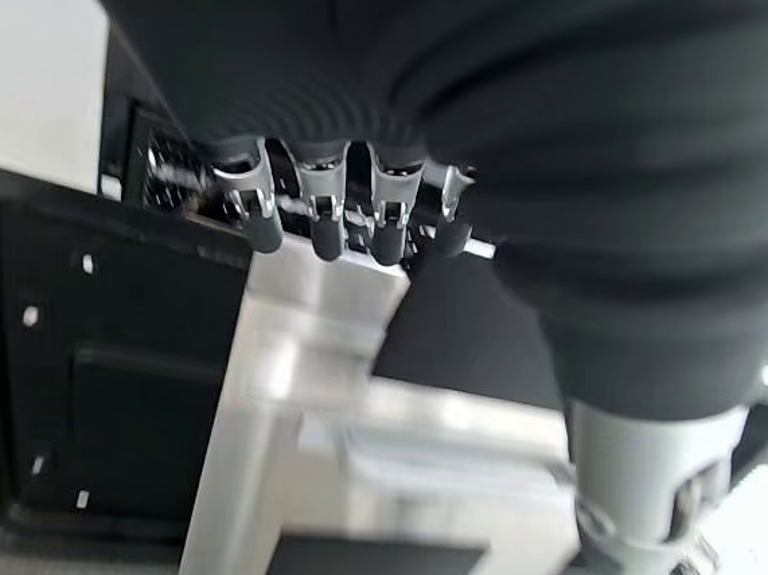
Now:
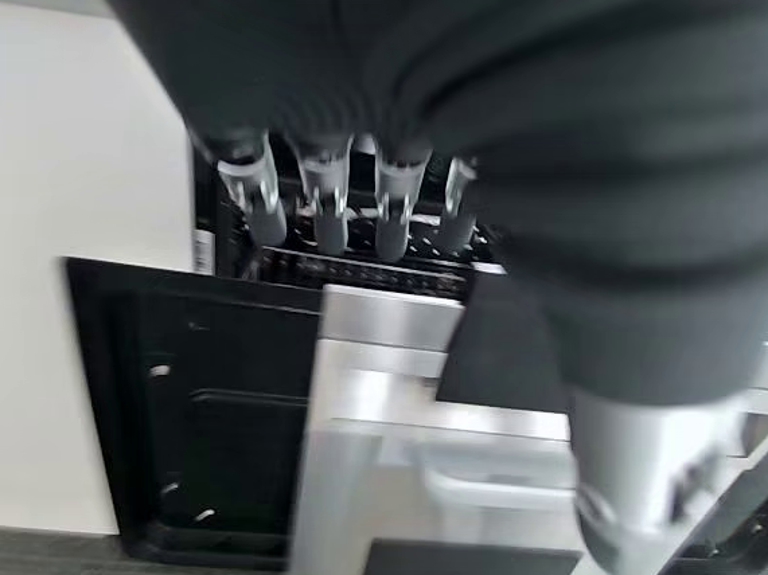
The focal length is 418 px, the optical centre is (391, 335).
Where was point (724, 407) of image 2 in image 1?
on the gripper
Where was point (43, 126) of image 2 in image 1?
out of view
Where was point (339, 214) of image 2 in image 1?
on the gripper
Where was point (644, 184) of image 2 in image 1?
on the gripper
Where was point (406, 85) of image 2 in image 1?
on the gripper
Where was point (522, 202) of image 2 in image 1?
on the gripper
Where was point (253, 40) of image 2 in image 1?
on the gripper
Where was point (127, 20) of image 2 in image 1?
on the gripper
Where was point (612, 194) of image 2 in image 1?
on the gripper
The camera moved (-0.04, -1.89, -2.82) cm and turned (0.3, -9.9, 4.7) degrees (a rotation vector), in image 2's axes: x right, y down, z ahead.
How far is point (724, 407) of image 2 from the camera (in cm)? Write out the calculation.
In image 1: it moves with the camera, so can't triangulate
Estimated depth ≈ 6.8 cm
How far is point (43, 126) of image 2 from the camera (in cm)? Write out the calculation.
In image 1: out of view, so can't triangulate
Estimated depth ≈ 39.8 cm
